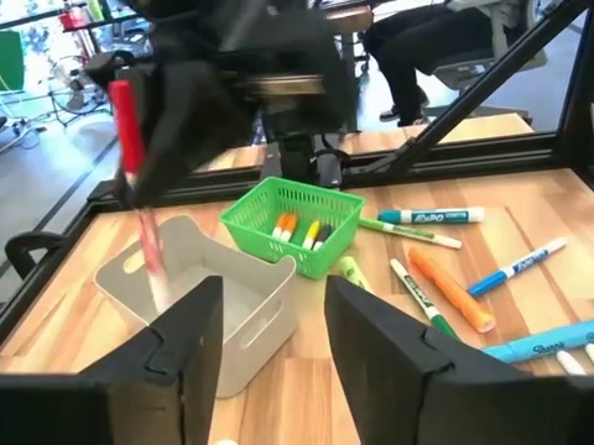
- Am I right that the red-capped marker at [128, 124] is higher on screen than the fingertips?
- yes
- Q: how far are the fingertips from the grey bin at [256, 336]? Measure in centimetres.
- 25.9cm
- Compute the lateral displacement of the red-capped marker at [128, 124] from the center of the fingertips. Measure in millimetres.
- 69mm to the left
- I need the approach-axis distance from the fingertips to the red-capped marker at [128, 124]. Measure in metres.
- 0.116m
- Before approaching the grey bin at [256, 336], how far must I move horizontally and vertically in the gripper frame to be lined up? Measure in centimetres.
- 0.4cm to the right, 15.8cm down
